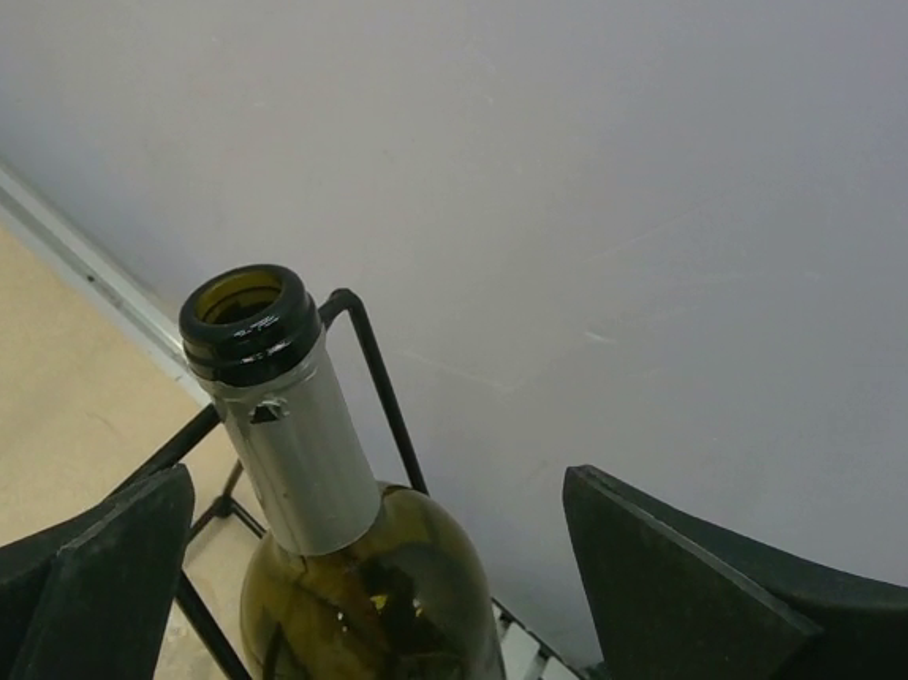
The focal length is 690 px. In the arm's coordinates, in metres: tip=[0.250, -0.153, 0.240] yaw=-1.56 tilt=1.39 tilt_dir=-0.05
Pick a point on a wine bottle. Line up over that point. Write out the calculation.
Wine bottle: at (314, 443)
Going straight down, the gripper lands at: (341, 517)
Offset right in the image ~ -0.013 m
Offset up in the image ~ 0.009 m
Image right, in the arm's axes = (cos(yaw), sin(yaw)) = (cos(-1.56), sin(-1.56)) = (0.011, -1.000)
Image up, in the arm's axes = (-sin(yaw), cos(yaw)) = (1.000, 0.011)
Move = offset right * image right + offset up * image up = -0.013 * (0.011, -1.000) + 0.009 * (1.000, 0.011) = (0.009, 0.013) m
Target = tip + move = (0.250, -0.153) + (0.009, 0.013) = (0.259, -0.140) m
Distance to move = sqrt(0.009**2 + 0.013**2) = 0.016 m
Lined up already (within 0.02 m)? 0.016 < 0.02, so yes
